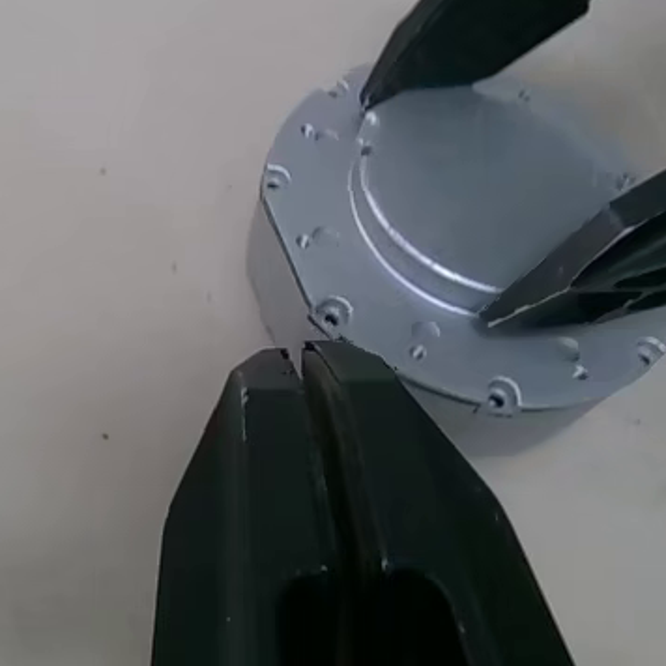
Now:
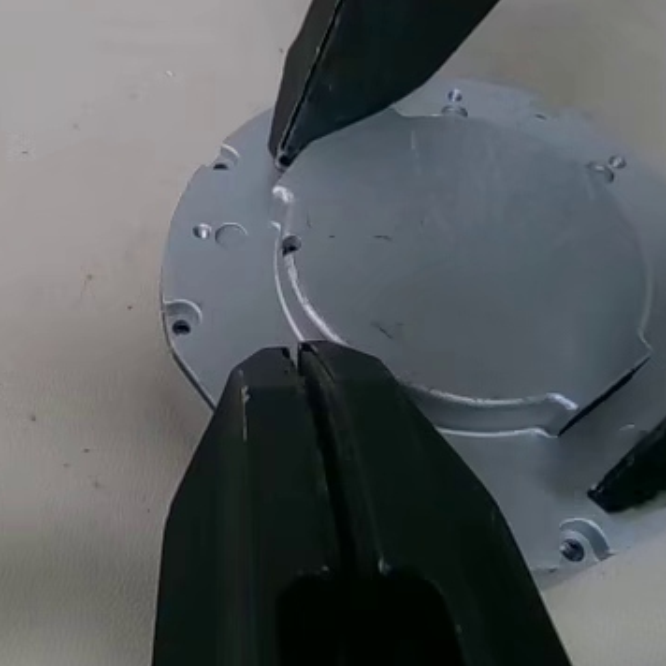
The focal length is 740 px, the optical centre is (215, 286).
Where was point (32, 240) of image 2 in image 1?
[157, 173]
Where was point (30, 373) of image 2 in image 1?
[137, 263]
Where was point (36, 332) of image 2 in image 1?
[147, 236]
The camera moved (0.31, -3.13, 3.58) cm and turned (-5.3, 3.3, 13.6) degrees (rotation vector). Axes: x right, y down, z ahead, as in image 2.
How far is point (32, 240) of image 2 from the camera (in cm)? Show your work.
Match in image 1: (157, 173)
Lens distortion: small
With the camera's turn undone = (157, 173) rotated by (5.3, -3.3, -13.6) degrees = (79, 124)
Disparity in y = 124 - 240 = -116 px
Pixels from centre = 124 - 286 = -162 px
Depth = (focal length * move down - pixels from centre * move ahead) / disparity = (740 * (-3.13) - (-162) * 3.58) / (-116) = (-2316.2 - (-579.96)) / (-116) = -1736.24 / (-116) = 15.0 cm
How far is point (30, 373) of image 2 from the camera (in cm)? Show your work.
Match in image 1: (137, 263)
Lens distortion: small
With the camera's turn undone = (137, 263) rotated by (5.3, -3.3, -13.6) degrees = (82, 219)
Disparity in y = 219 - 373 = -154 px
Pixels from centre = 219 - 286 = -67 px
Depth = (focal length * move down - pixels from centre * move ahead) / disparity = (740 * (-3.13) - (-67) * 3.58) / (-154) = (-2316.2 - (-239.86)) / (-154) = -2076.34 / (-154) = 13.5 cm
